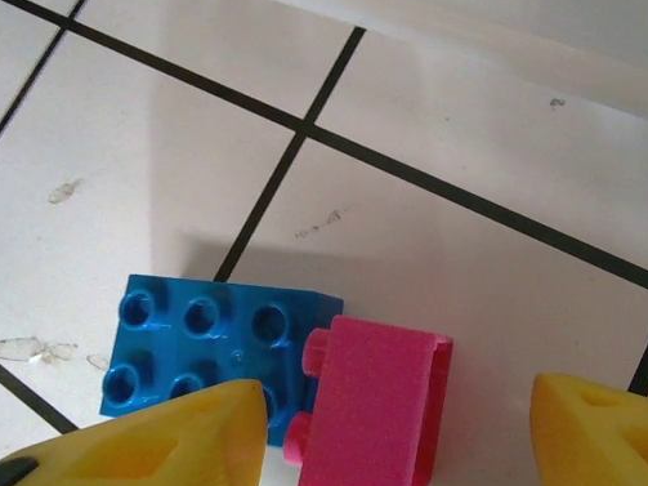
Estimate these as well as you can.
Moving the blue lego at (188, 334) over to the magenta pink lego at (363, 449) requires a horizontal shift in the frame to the right.
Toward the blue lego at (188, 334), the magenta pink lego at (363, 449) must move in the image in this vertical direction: up.
